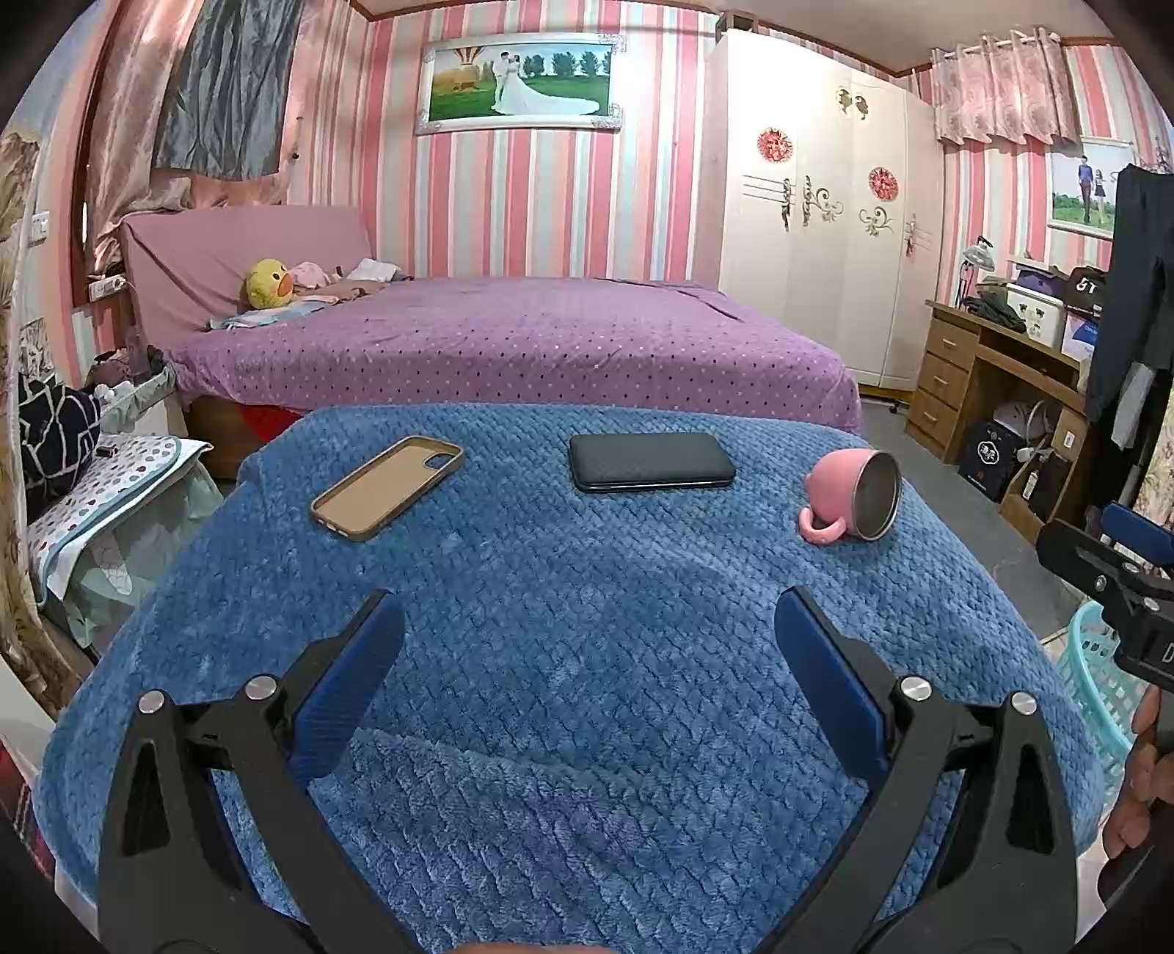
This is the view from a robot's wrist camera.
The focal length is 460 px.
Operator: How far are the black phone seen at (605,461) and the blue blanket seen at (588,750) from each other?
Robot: 0.265 m
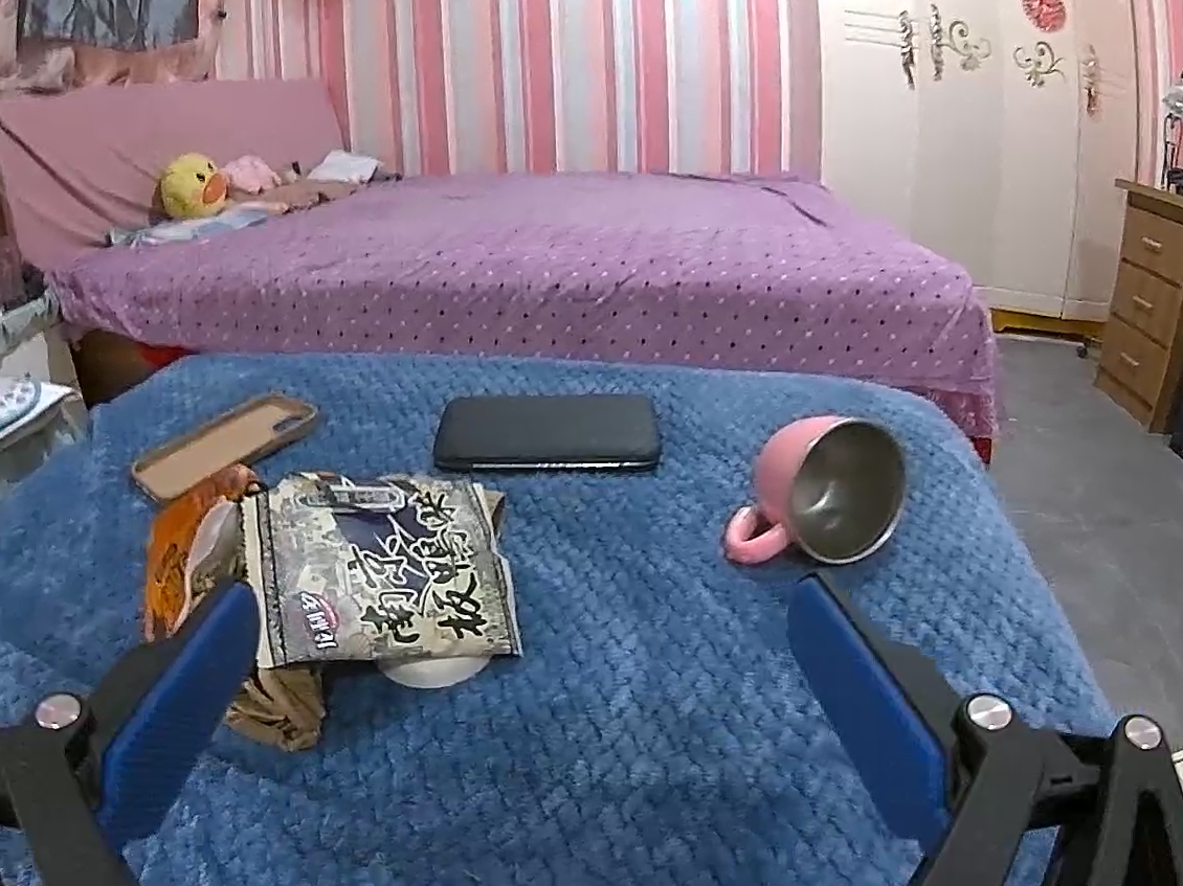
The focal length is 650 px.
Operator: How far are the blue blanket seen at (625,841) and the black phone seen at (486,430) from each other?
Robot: 0.299 m
